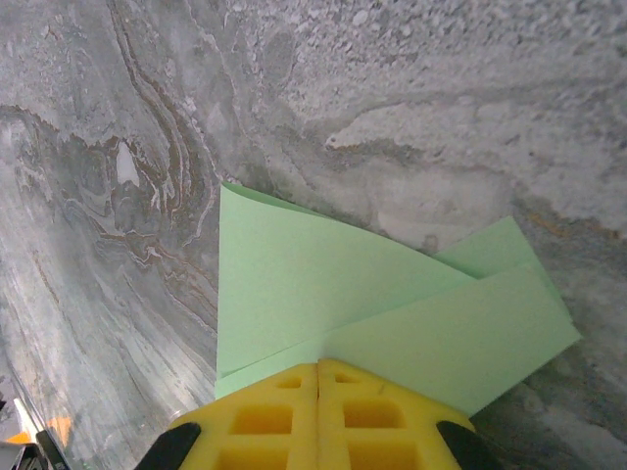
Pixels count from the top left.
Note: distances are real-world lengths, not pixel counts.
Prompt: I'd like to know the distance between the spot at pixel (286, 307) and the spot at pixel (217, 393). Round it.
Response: 6cm

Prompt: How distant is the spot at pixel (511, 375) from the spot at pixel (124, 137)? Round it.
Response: 15cm

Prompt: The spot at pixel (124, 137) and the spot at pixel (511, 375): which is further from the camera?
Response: the spot at pixel (124, 137)

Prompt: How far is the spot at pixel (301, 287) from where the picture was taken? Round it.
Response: 9cm

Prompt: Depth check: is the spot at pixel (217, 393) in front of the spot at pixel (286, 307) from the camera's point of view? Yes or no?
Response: no

